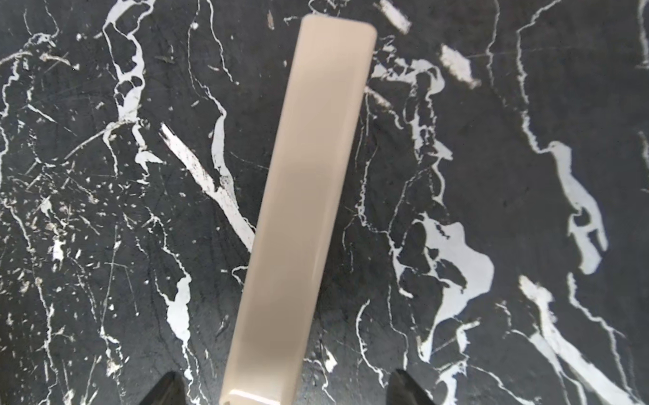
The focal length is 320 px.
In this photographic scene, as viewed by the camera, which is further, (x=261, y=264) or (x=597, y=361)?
(x=597, y=361)

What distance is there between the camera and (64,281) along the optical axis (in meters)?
0.144

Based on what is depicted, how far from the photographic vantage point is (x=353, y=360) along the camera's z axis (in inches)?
5.59

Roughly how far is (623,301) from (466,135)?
0.286ft

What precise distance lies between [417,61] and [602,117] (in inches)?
3.07

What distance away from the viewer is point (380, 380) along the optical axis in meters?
0.141

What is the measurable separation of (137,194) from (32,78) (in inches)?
3.22

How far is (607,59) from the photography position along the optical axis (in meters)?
0.148

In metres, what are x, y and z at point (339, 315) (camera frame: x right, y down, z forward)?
(0.005, 0.047, 0.143)

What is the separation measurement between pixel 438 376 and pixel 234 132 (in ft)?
0.441

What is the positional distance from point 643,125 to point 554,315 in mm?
81

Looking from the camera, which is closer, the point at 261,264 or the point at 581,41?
the point at 261,264

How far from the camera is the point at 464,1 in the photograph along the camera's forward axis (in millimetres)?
149

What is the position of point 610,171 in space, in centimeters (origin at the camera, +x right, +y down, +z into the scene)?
(11.6, -1.2, 14.5)

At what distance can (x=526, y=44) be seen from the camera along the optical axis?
0.148 meters

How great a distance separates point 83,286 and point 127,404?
5.7cm

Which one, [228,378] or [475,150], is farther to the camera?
[475,150]

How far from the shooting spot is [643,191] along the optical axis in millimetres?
145

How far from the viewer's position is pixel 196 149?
14.6 cm

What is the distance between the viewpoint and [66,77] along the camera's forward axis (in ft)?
0.486

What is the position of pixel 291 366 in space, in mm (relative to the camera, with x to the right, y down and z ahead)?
(-12, 54, 111)
